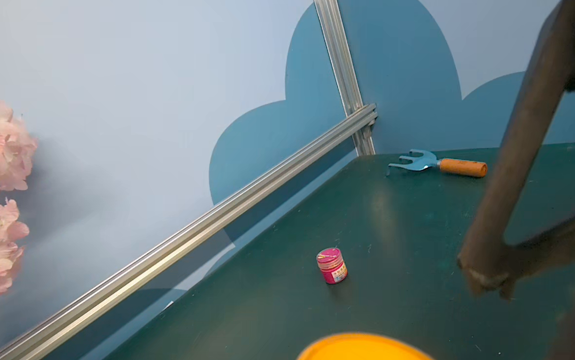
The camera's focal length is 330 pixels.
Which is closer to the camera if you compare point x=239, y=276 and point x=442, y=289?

point x=442, y=289

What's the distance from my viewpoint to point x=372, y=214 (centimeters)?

about 51.8 cm

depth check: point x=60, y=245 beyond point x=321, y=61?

no

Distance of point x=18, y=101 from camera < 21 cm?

no

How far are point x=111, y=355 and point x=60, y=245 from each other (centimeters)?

about 15.0 cm

